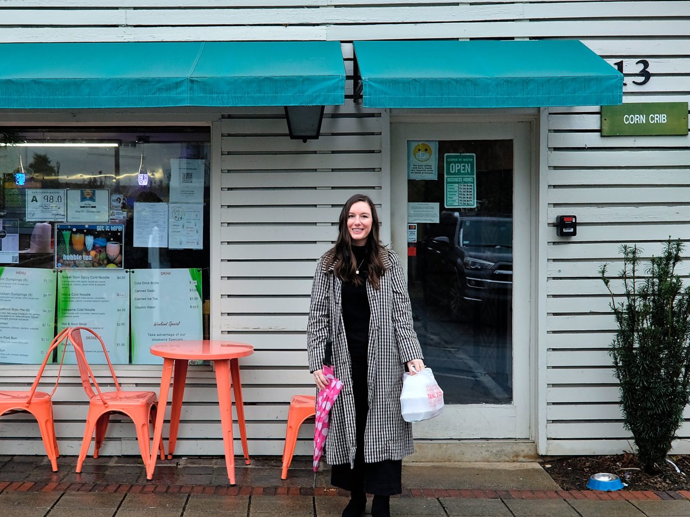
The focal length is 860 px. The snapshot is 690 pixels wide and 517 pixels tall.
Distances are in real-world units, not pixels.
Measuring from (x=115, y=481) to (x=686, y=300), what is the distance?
4238mm

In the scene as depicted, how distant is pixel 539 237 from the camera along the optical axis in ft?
21.8

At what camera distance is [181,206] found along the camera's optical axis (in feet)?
22.3

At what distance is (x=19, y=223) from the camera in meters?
6.74

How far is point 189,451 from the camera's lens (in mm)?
6558

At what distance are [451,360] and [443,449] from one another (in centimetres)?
72

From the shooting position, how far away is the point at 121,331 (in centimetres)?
677

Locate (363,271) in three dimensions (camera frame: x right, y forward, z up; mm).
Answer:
(105, 5055, -76)

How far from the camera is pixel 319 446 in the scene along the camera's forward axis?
16.7ft

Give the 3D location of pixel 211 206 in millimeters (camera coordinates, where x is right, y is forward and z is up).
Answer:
(-1050, 6656, 406)

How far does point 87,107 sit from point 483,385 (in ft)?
12.2

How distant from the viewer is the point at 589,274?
6665 millimetres

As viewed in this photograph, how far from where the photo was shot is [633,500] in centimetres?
588

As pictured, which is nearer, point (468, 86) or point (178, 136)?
point (468, 86)

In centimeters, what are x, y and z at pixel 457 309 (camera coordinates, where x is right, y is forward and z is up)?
(90, 695, -41)

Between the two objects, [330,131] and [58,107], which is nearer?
[58,107]

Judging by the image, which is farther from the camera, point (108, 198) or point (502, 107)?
point (108, 198)

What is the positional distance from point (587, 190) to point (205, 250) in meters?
2.99

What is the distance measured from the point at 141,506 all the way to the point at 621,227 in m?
4.06

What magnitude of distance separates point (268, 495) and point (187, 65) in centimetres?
297

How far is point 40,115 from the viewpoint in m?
6.61
